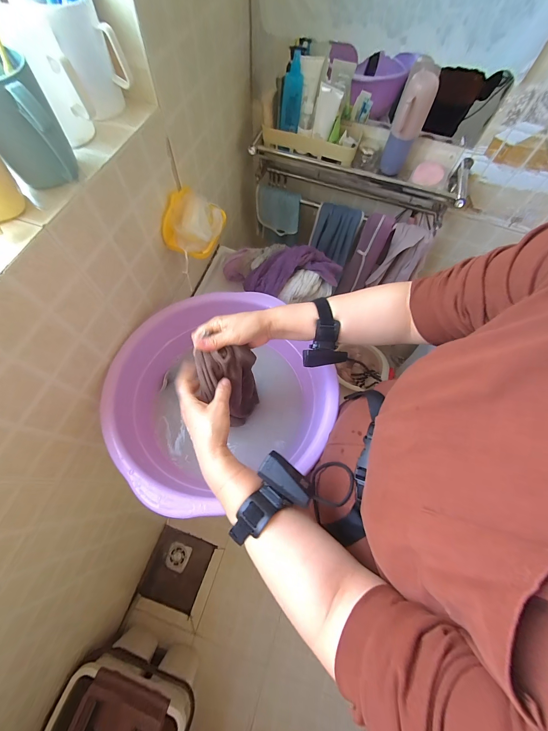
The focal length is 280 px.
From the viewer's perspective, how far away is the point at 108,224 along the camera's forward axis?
422mm

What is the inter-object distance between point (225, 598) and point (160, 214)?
138.5 centimetres

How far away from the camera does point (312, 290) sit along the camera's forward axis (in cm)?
74.4

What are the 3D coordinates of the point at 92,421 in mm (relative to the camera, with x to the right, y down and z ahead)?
(-347, 106, 529)

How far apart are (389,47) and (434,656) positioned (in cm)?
96.6

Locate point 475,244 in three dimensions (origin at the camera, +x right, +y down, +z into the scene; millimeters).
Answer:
(670, -405, 923)

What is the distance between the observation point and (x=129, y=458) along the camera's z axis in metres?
0.46

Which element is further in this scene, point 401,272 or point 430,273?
point 430,273

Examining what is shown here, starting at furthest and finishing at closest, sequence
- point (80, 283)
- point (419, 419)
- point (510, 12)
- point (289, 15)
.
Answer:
point (289, 15), point (510, 12), point (80, 283), point (419, 419)

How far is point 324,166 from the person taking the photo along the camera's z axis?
0.73 metres

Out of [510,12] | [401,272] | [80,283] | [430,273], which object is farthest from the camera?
[430,273]

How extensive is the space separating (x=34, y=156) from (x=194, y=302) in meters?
0.31

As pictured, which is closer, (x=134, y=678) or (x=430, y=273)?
(x=134, y=678)

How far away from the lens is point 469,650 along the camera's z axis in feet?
0.59

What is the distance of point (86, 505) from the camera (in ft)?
2.00

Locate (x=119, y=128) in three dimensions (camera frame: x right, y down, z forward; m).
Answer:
(-0.238, -0.365, 0.419)

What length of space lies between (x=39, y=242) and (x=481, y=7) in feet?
2.81

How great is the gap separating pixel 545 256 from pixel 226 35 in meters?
0.69

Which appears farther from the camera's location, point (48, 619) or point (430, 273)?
point (430, 273)

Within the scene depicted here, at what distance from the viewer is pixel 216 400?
1.317ft

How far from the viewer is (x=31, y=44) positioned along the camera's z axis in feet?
1.11

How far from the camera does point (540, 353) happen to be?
20.5 cm

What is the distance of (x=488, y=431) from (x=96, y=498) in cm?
75.3
